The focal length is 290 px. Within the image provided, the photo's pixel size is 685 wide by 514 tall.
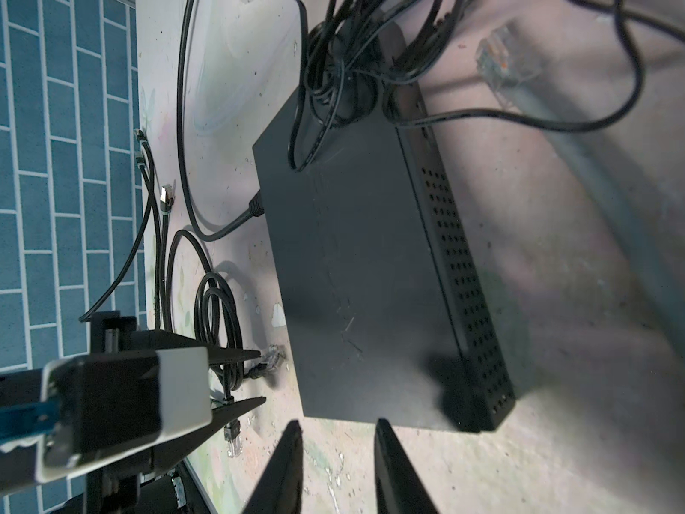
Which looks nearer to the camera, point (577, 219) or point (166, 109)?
point (577, 219)

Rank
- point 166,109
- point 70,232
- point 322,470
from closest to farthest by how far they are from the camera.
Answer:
point 322,470
point 166,109
point 70,232

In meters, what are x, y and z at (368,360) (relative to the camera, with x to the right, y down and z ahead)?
(0.011, 0.042, 0.123)

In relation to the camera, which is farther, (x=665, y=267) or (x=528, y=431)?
(x=528, y=431)

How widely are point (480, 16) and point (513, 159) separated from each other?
0.053 metres

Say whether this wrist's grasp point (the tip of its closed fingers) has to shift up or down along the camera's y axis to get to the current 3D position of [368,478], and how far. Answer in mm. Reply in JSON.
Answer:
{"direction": "down", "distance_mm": 61}

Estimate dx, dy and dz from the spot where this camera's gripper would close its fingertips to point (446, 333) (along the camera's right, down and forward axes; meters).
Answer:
(0.039, -0.030, 0.006)

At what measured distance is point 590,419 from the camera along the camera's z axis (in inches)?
3.60

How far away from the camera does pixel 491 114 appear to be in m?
0.101

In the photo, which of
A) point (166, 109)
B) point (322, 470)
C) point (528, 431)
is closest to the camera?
point (528, 431)

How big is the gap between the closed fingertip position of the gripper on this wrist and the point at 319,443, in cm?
11.2

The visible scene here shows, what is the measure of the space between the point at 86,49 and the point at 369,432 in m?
0.751

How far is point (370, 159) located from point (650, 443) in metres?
0.121

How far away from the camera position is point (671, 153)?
0.080 metres

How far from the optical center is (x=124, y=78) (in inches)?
22.34

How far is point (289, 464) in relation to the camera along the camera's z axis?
0.071 metres

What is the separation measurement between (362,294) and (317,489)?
0.483 ft

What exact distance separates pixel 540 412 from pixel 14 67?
2.559 feet

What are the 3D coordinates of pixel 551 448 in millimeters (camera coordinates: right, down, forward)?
(71, 61, 99)

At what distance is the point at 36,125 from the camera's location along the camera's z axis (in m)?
0.485

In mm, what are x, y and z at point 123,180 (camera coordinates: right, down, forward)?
(-442, -144, 576)

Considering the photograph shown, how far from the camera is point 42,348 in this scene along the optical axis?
1.642 feet

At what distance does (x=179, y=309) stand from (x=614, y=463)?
0.443 metres

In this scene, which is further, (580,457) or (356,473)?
(356,473)

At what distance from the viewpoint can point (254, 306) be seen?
242 millimetres

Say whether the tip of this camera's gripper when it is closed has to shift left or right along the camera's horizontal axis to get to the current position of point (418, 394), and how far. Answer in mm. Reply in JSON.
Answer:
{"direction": "right", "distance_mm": 32}

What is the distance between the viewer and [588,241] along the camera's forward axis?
0.302 feet
